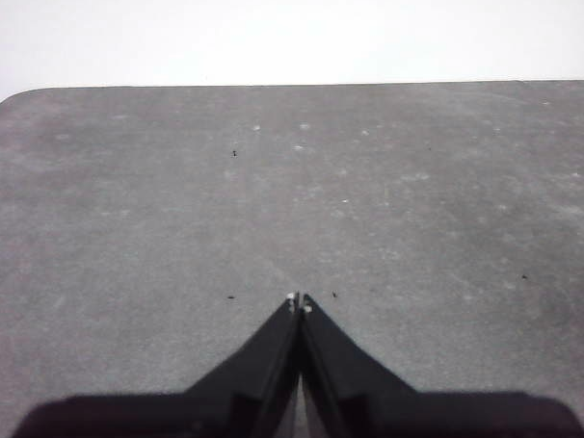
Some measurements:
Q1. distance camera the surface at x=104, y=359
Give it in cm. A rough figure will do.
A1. About 26 cm

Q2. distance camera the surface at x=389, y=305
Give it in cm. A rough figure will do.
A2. About 30 cm

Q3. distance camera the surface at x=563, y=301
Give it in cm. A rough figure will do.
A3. About 31 cm

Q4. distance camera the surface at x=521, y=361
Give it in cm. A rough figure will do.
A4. About 26 cm

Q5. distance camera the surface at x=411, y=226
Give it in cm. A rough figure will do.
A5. About 39 cm

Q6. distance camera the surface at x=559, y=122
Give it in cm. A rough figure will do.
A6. About 61 cm

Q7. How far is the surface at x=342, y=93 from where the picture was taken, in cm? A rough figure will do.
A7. About 71 cm

